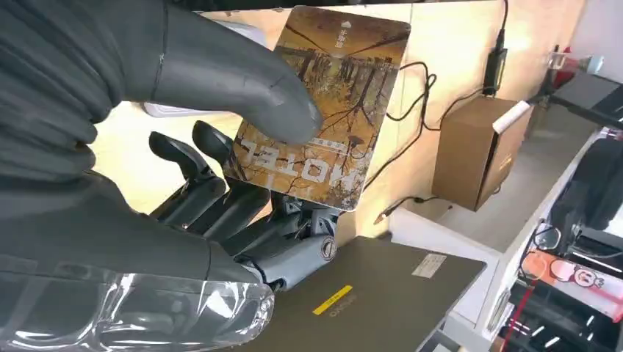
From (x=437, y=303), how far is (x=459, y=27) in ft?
1.770

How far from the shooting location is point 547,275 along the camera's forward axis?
67.7 cm

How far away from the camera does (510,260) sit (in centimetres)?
55.2

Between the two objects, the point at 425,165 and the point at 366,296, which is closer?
the point at 366,296

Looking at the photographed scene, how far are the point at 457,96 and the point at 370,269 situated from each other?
48.4 centimetres

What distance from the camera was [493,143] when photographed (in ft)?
2.282

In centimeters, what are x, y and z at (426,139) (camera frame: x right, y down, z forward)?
(25.6, -8.6, 71.2)

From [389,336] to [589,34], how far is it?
1.574 m

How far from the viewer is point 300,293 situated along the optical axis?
1.620 ft

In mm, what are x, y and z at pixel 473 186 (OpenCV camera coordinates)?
(376, 20, 739)

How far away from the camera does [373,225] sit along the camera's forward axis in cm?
68.5

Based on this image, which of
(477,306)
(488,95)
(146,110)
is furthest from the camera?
(488,95)

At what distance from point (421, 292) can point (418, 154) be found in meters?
0.372

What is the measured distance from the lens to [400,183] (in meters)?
0.704

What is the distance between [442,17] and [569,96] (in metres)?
0.881

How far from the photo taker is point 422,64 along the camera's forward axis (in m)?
0.587

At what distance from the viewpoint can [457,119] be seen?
719 millimetres

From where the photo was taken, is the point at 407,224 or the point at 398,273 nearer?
the point at 398,273

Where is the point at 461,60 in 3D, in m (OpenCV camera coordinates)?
(0.326, -0.258, 0.692)

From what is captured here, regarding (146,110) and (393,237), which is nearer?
(146,110)

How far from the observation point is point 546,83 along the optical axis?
126.1cm

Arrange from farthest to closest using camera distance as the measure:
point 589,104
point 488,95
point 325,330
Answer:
point 589,104 > point 488,95 > point 325,330

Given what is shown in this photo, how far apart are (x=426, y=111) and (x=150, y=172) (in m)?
0.551
